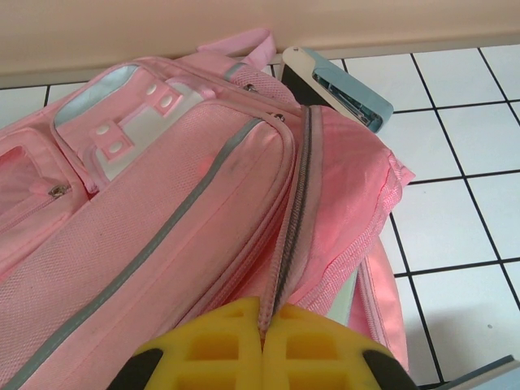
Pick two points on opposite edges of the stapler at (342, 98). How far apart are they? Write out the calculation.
Physical span ≈ 14.4 cm
Opposite edges: (282, 60), (382, 124)
Span in pixels = √((382 − 282)² + (124 − 60)²) = 119 px
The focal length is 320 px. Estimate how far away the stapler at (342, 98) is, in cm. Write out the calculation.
Depth = focal length × physical span ÷ span in pixels = 320 × 14.4 ÷ 119 = 38.7 cm
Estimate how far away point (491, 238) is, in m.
0.345
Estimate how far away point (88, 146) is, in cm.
29.9
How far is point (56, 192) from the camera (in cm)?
28.1
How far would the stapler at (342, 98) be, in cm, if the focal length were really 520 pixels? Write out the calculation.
Depth = focal length × physical span ÷ span in pixels = 520 × 14.4 ÷ 119 = 62.9 cm
